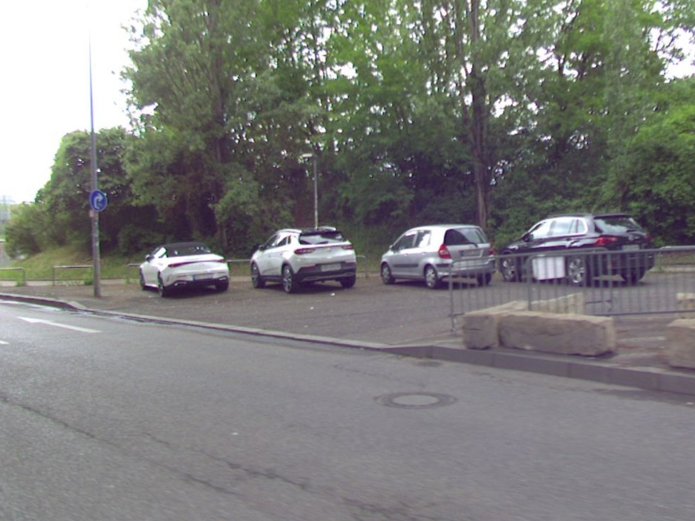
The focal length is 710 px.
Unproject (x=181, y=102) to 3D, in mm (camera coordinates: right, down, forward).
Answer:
(-7273, -6821, 32176)

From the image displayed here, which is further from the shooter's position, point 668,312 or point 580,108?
point 580,108

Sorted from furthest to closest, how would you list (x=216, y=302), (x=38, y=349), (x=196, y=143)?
(x=196, y=143), (x=216, y=302), (x=38, y=349)

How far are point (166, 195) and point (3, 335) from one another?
16.4 m

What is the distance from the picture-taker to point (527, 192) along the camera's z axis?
27792 mm

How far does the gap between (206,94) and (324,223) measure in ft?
23.8

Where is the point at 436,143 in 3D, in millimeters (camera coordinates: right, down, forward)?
(3250, -4129, 25357)

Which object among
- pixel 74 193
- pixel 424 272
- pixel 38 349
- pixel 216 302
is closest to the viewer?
pixel 38 349

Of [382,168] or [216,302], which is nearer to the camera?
[216,302]

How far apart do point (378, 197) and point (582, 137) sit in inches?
357

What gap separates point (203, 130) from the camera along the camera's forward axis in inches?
1213

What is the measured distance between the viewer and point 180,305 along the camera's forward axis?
62.7 ft

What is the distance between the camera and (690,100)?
26137 mm

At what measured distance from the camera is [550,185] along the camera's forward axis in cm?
2777

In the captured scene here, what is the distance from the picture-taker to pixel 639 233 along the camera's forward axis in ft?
50.3

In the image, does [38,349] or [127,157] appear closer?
[38,349]

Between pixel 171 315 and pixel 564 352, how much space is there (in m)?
11.0

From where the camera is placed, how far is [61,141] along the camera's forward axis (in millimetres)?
32998

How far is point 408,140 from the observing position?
26.2 metres

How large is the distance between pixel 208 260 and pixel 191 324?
537 cm

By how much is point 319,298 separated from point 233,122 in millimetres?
14260

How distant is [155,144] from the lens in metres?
29.7

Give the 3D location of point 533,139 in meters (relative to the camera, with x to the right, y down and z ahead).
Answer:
(7.93, -5.02, 29.55)
